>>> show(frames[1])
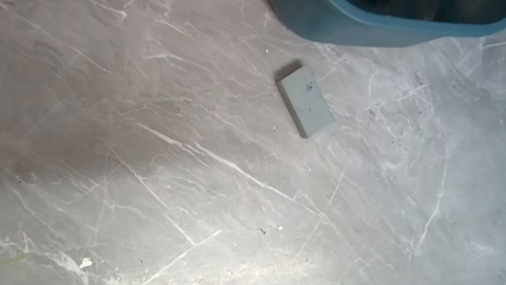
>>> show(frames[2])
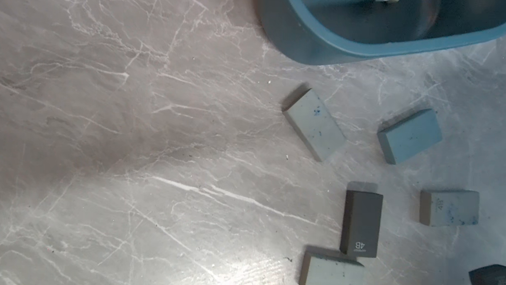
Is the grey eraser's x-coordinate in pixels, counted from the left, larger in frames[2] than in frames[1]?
Yes.
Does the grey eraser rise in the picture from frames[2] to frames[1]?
Yes.
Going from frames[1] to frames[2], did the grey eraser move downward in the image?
Yes.
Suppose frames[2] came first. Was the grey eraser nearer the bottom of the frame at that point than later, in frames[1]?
Yes.
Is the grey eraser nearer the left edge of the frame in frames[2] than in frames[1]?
No.
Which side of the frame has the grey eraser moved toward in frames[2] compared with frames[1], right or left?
Right.
